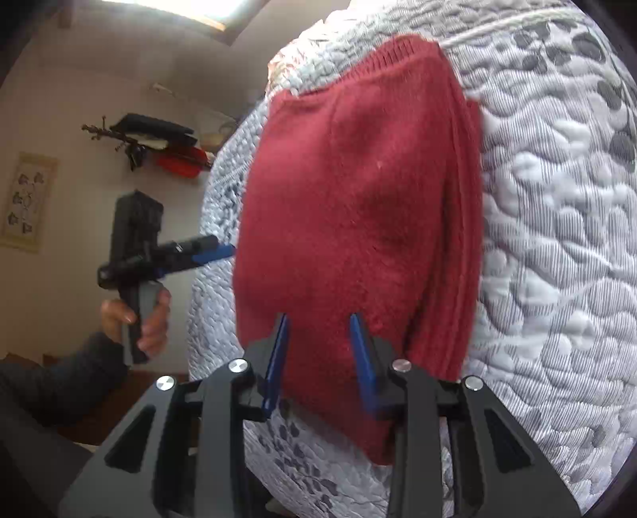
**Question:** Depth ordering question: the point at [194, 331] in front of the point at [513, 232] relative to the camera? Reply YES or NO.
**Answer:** NO

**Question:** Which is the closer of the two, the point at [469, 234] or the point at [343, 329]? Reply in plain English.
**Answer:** Looks like the point at [469, 234].

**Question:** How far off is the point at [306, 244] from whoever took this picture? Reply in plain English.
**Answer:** Close to 166 millimeters.

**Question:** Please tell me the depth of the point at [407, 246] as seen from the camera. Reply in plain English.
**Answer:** I'd say 120 millimeters.

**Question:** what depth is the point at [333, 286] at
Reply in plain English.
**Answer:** Looks like 146 millimeters.

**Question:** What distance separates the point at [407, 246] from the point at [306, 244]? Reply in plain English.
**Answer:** 71 millimeters

